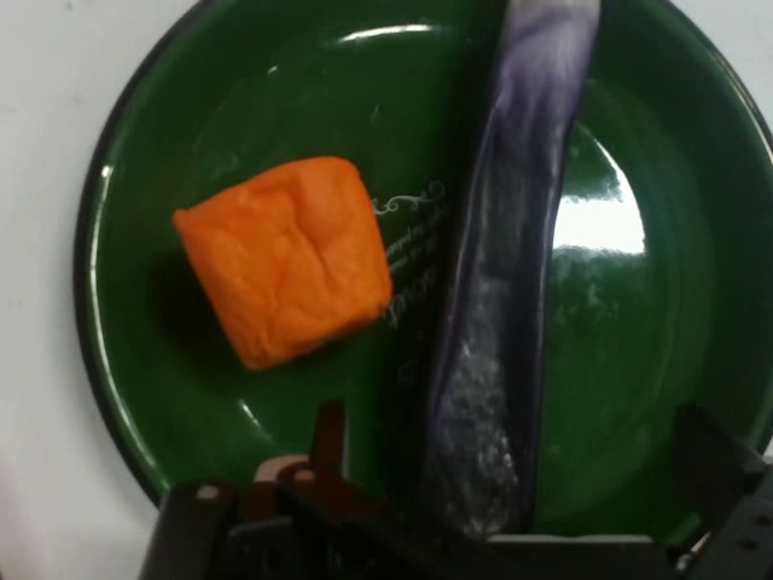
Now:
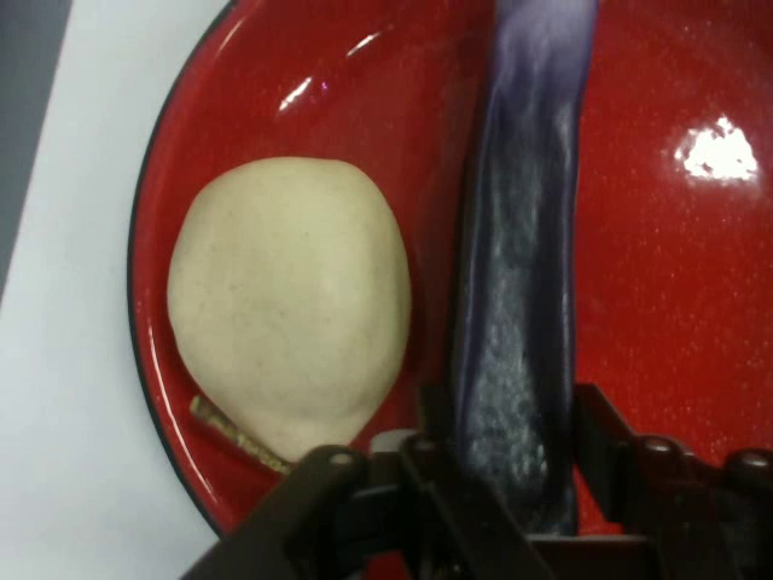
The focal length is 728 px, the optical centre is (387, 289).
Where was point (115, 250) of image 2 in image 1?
out of view
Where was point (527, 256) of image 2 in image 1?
moved
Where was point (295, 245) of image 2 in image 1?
out of view
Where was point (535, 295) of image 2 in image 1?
moved
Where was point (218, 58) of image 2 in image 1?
out of view
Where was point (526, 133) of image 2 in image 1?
moved
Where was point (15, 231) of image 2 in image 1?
out of view
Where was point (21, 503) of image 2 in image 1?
out of view
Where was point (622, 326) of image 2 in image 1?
out of view
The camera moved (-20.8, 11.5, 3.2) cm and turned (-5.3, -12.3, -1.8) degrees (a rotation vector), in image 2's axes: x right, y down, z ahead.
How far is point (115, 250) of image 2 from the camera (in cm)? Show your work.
Match in image 1: out of view, so can't triangulate
Depth ≈ 26.6 cm
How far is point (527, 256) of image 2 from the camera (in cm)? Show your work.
Match in image 1: it moved, so can't triangulate
Depth ≈ 17.9 cm
